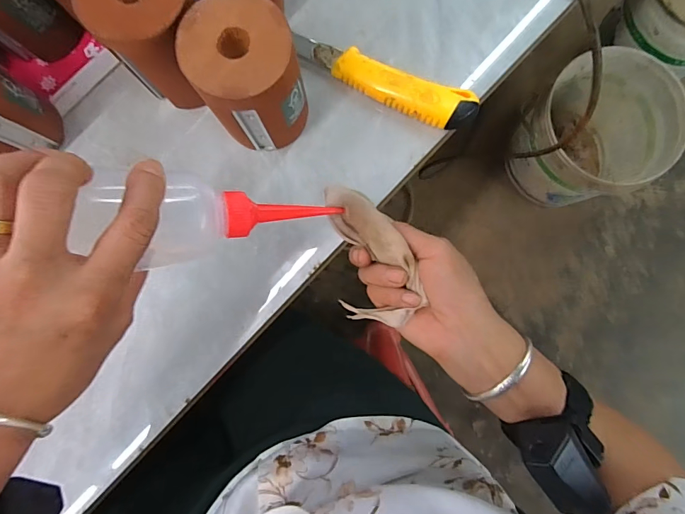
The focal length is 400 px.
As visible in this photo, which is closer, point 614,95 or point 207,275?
point 207,275

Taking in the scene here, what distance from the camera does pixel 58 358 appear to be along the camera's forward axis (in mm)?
184

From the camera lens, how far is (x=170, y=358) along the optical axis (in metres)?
0.352

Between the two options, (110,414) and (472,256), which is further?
(472,256)

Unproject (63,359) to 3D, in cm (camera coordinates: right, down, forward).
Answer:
(-12.6, 4.6, 18.5)

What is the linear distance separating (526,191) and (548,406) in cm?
93.5

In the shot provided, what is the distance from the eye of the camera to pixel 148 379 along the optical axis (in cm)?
35.2

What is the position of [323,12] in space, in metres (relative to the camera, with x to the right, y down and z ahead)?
(-0.018, -0.235, 0.382)

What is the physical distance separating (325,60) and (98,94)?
0.219 m

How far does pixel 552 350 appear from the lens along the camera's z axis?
1066 millimetres

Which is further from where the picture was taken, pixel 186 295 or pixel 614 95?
pixel 614 95

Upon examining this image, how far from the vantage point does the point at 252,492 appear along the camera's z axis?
33.1 cm

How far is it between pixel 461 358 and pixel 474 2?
1.099ft

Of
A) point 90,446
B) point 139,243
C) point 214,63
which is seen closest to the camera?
point 139,243

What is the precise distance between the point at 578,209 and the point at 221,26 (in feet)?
3.595

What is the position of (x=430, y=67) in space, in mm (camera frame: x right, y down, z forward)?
(84, -180, 374)

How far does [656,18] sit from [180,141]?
1116 mm

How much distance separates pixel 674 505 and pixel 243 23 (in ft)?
1.373

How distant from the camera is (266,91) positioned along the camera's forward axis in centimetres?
27.5

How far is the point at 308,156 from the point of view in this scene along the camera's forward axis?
37.0 centimetres

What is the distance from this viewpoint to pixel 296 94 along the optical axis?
0.313 m

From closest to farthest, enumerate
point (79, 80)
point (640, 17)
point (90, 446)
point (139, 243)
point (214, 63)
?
point (139, 243), point (214, 63), point (90, 446), point (79, 80), point (640, 17)

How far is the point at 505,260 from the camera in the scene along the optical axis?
107.9 cm
